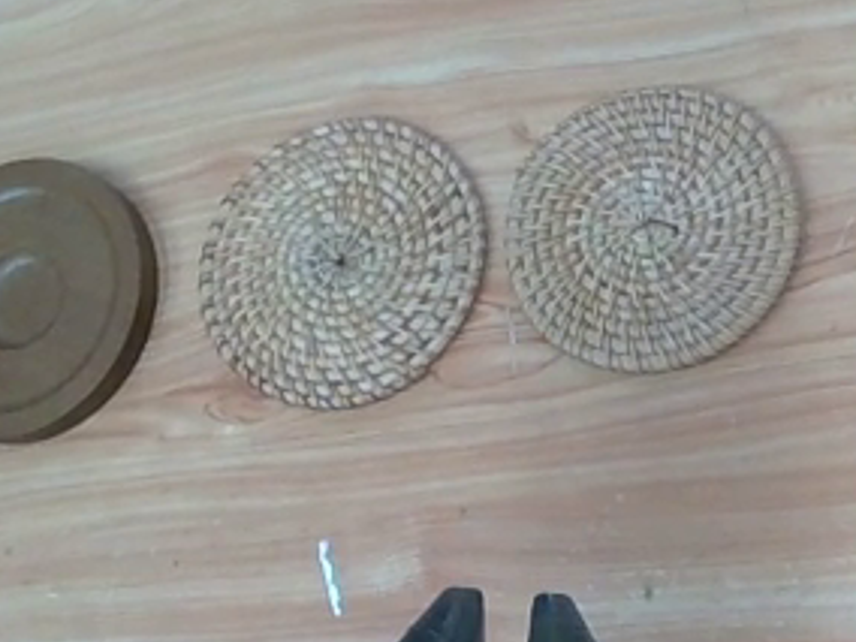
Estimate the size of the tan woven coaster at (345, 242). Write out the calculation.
Real size ≈ 10.5 cm
Opposite edges: (244, 376), (444, 151)
Apparent size = √((444 − 244)² + (376 − 151)²) = 301 px
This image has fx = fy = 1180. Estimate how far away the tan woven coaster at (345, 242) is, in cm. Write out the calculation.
Distance = focal length × real size / apparent size = 1180 × 10.5 / 301 = 41.2 cm
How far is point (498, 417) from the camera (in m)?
0.387
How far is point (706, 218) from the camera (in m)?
0.376
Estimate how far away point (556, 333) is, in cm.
38.0
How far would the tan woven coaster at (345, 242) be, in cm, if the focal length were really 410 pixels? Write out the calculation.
Distance = focal length × real size / apparent size = 410 × 10.5 / 301 = 14.3 cm
